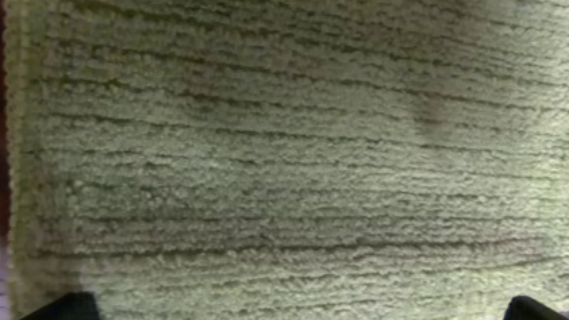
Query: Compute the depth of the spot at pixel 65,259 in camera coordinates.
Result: 4.0 inches, roughly.
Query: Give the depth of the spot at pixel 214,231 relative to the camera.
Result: Close to 4.5 inches.
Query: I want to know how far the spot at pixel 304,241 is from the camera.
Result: Close to 5.0 inches.
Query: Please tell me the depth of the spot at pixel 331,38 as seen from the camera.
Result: Maybe 4.4 inches.
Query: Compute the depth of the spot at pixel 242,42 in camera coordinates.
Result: Around 4.1 inches.
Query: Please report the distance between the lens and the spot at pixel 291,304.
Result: Roughly 5.2 inches.
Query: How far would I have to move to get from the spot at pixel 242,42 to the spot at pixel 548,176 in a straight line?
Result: Around 5.0 inches, point to point.
